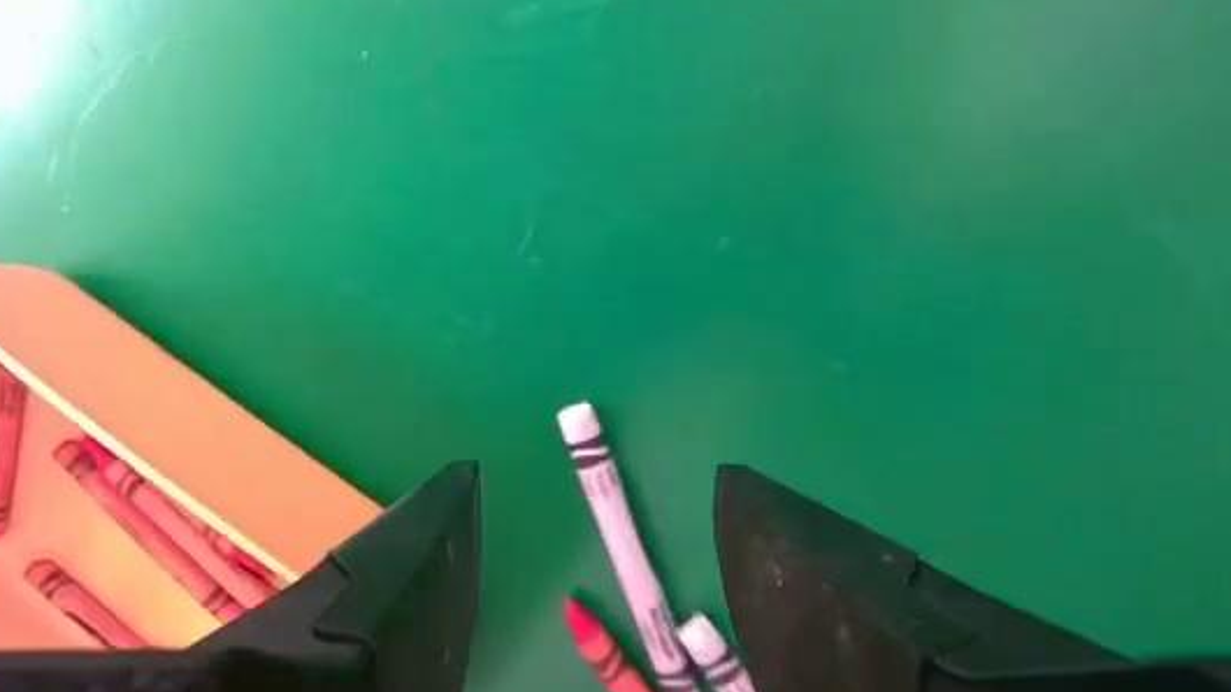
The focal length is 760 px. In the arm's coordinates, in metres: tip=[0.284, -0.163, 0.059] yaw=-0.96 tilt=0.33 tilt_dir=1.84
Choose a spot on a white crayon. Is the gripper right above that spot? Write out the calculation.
White crayon: at (579, 419)
Spot straight below the gripper: (667, 379)
Error right in the image ~ -0.020 m
Error up in the image ~ -0.011 m
Image right, in the arm's axes = (cos(yaw), sin(yaw)) = (cos(-0.96), sin(-0.96)) = (0.574, -0.819)
Image up, in the arm's axes = (-sin(yaw), cos(yaw)) = (0.819, 0.574)
Move = error right * image right + error up * image up = -0.020 * (0.574, -0.819) + (-0.011) * (0.819, 0.574) = (-0.020, 0.010) m
Goal = tip + move = (0.284, -0.163) + (-0.020, 0.010) = (0.264, -0.153) m
Distance to move = sqrt((-0.020)**2 + 0.010**2) = 0.022 m
Lined up (within 0.02 m)? 0.022 >= 0.02, so no
